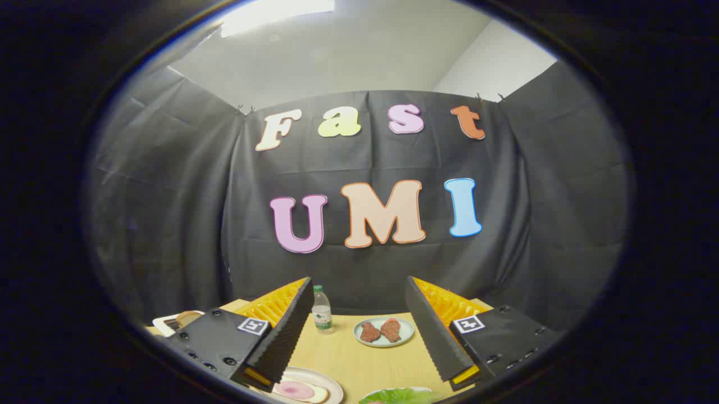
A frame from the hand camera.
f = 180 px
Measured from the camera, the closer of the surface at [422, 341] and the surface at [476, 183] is the surface at [422, 341].
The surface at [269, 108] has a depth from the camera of 97 cm.
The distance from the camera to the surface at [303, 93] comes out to 117 cm.
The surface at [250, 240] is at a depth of 83 cm.
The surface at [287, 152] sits 89 cm from the camera.
